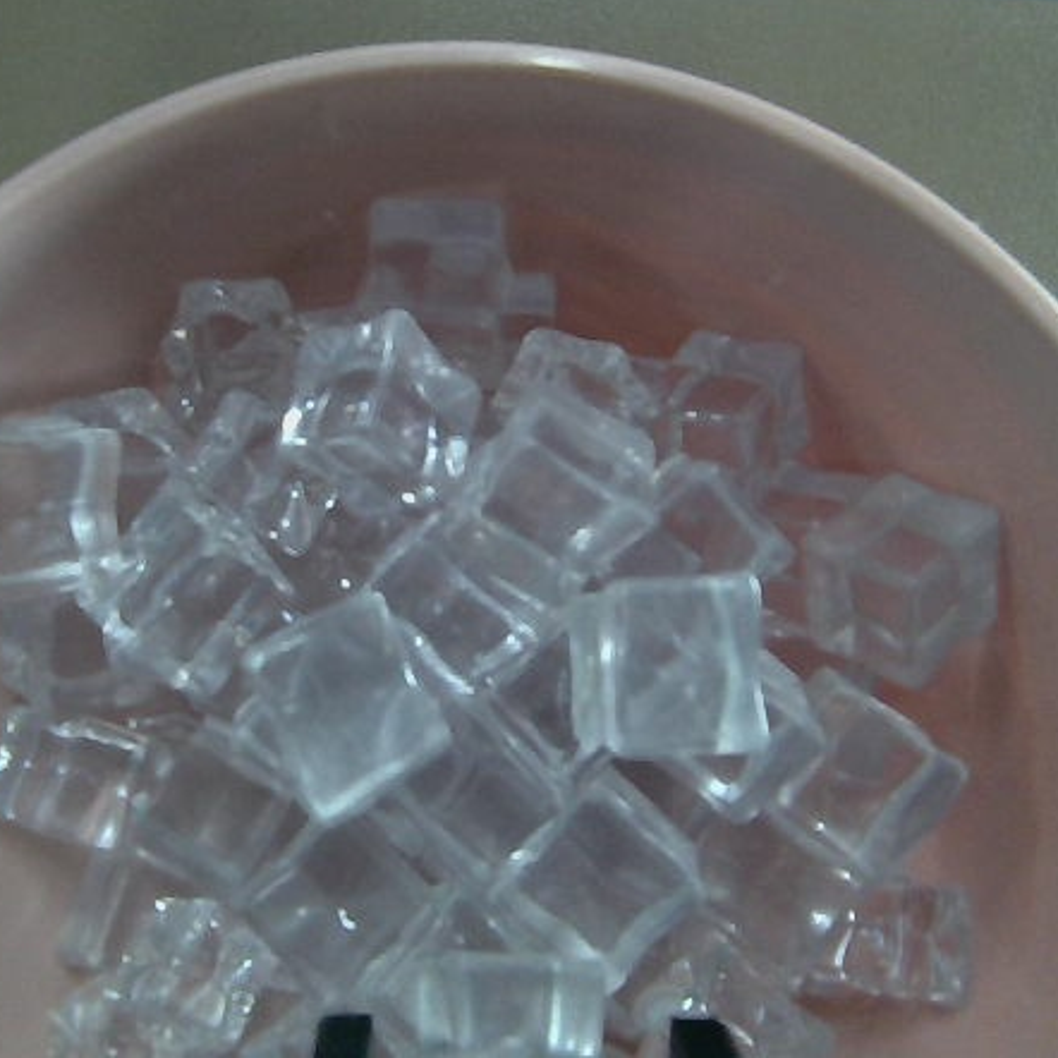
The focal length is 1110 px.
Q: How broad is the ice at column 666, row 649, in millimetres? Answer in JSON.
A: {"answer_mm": 24}
